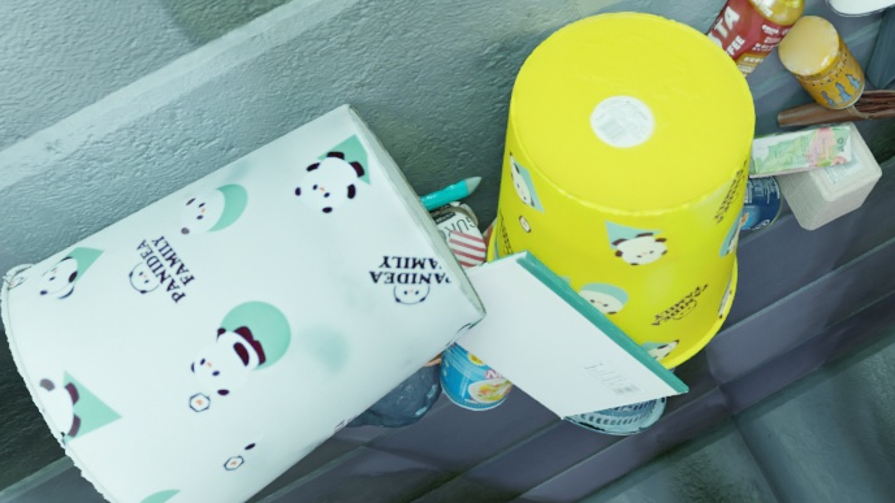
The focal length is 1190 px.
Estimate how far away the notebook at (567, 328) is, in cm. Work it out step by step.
Edge pixels: (470, 268), (637, 402)
True size ≈ 17.8 cm
Apparent size = √((637 - 470)² + (402 - 268)²) = 214 px
Distance = focal length · true size / apparent size = 1190 · 17.8 / 214 = 99.0 cm
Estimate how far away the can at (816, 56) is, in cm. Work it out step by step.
Edge pixels: (791, 27), (857, 101)
True size ≈ 9.6 cm
Apparent size = √((857 - 791)² + (101 - 27)²) = 99 px
Distance = focal length · true size / apparent size = 1190 · 9.6 / 99 = 115.4 cm
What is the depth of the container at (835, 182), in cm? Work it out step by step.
Edge pixels: (791, 212), (872, 152)
True size ≈ 11.9 cm
Apparent size = √((872 - 791)² + (212 - 152)²) = 101 px
Distance = focal length · true size / apparent size = 1190 · 11.9 / 101 = 140.2 cm
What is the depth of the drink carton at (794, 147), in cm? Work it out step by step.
Edge pixels: (750, 158), (849, 142)
True size ≈ 11.1 cm
Apparent size = √((849 - 750)² + (158 - 142)²) = 100 px
Distance = focal length · true size / apparent size = 1190 · 11.1 / 100 = 132.1 cm
